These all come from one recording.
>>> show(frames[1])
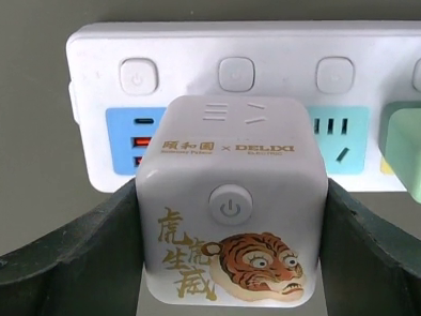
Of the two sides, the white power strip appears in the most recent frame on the right.
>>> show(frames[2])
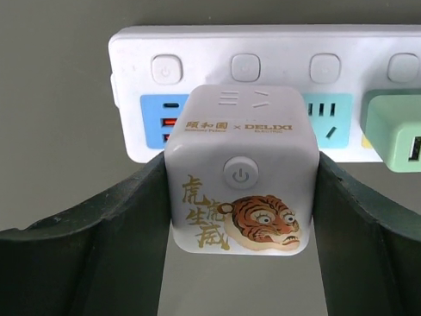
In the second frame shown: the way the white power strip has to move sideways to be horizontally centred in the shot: left.
